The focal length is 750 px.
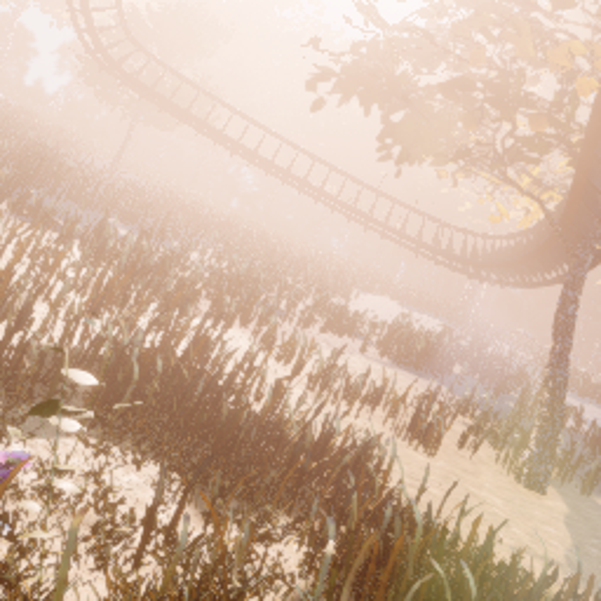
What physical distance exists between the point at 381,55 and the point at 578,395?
90.4ft

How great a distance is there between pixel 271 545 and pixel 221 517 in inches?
30.0

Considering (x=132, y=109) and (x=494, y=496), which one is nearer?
(x=494, y=496)

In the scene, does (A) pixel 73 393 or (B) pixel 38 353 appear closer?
(A) pixel 73 393

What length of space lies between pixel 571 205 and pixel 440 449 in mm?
6868

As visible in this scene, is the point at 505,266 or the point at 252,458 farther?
the point at 505,266

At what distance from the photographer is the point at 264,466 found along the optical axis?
13.1m

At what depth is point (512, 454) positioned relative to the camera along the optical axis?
1941 centimetres

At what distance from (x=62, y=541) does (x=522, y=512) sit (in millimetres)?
10676

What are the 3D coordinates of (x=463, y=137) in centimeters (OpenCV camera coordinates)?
(528, -525, 2301)

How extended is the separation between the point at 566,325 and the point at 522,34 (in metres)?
7.78

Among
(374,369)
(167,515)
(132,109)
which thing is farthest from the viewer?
(132,109)

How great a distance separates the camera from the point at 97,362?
14814 millimetres

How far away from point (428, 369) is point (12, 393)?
18834mm

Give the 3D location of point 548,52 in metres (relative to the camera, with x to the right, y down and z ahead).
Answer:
(4.87, -4.88, 13.68)

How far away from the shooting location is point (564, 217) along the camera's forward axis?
18644 millimetres

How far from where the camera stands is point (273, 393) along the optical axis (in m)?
15.8

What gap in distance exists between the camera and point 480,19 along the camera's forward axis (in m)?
14.9

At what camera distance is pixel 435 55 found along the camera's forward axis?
1867 centimetres

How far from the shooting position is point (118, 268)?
20218mm

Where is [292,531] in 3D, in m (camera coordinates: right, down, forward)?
(0.02, 3.27, 11.51)

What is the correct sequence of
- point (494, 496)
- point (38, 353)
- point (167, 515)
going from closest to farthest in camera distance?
point (167, 515)
point (38, 353)
point (494, 496)

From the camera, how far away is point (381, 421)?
18970 mm
